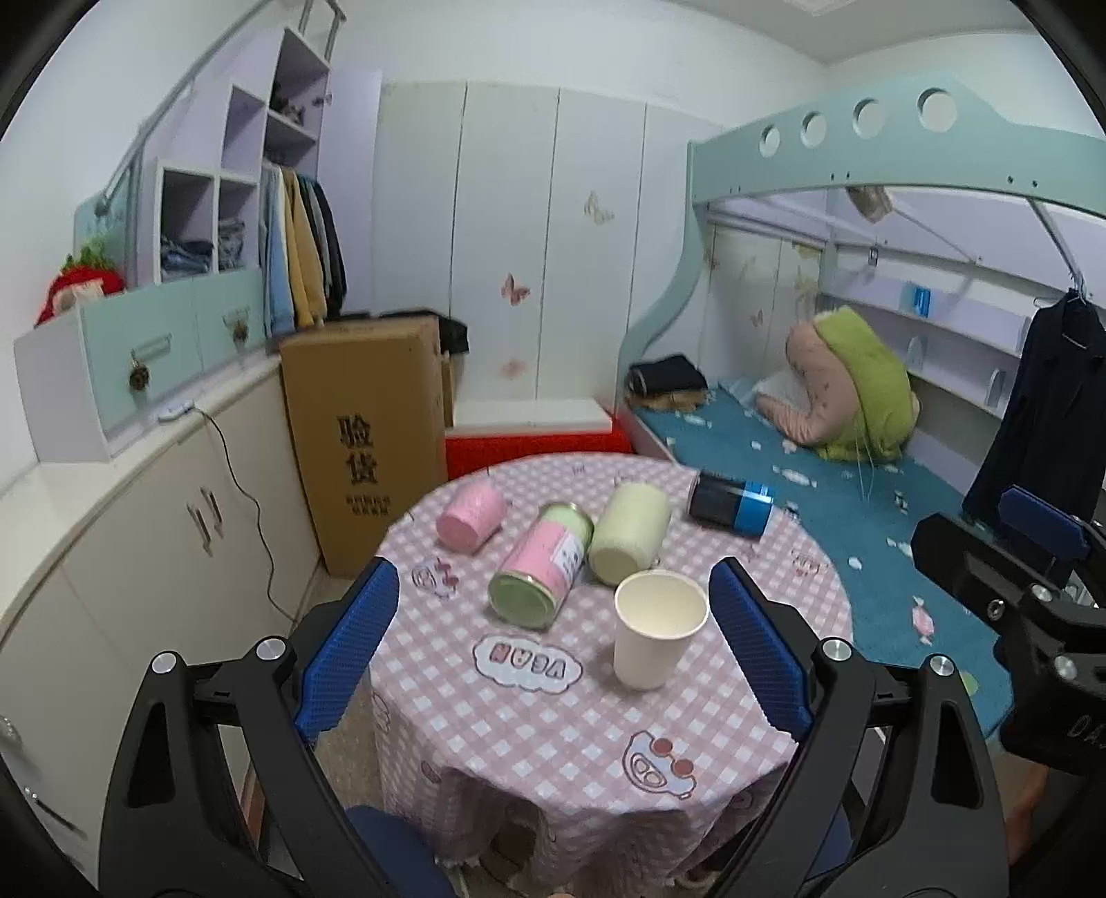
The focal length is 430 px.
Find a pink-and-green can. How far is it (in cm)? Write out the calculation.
Location: (541, 564)
Endpoints: (515, 547), (572, 587)
Apparent span = √((572 - 515)² + (587 - 547)²) = 70 px
Real span ≈ 6.6 cm
Distance = focal length × real span / apparent span = 430 × 6.6 / 70 = 40.5 cm
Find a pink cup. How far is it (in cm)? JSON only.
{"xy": [472, 514], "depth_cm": 47.3}
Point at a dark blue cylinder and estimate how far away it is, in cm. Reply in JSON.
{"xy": [733, 501], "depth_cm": 51.5}
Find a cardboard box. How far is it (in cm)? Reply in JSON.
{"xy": [366, 442], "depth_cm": 116.9}
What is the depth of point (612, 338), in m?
1.925
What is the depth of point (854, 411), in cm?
133.7
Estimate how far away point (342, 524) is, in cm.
127.0
